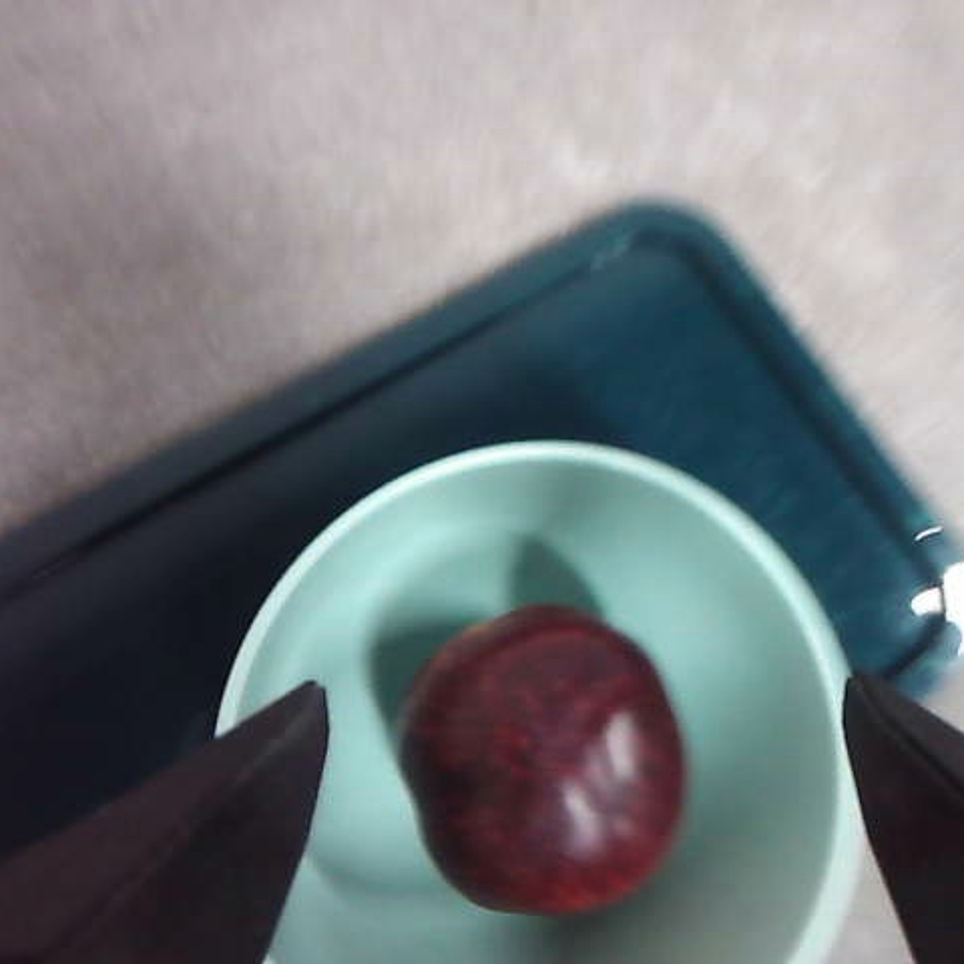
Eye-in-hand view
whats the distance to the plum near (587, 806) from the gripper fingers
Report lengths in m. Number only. 0.052
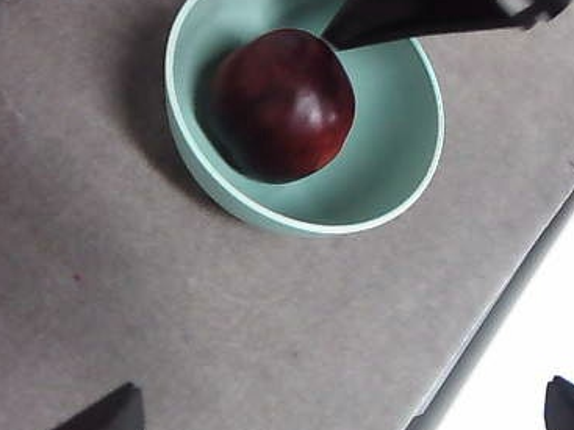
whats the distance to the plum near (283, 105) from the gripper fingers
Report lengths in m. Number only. 0.177
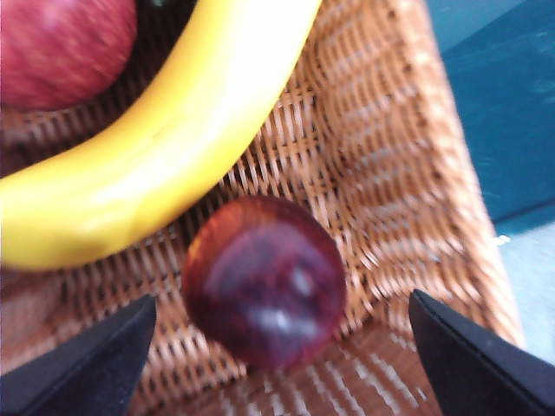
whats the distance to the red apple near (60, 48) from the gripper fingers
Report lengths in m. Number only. 0.102
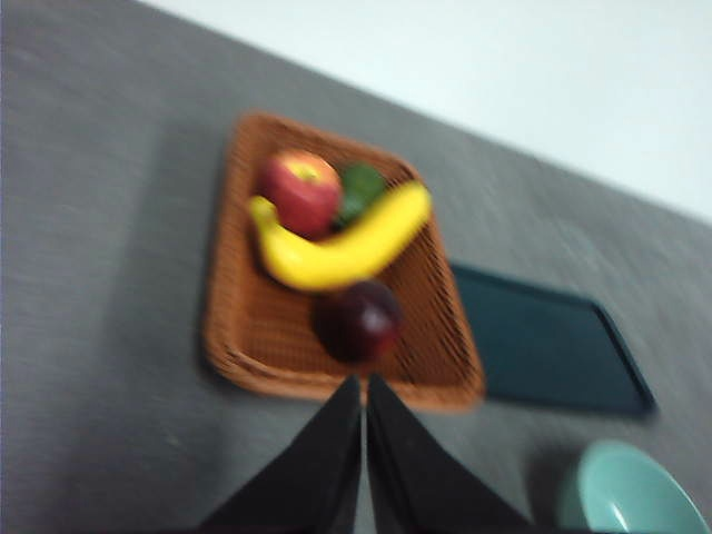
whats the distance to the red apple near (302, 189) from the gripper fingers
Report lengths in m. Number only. 0.292
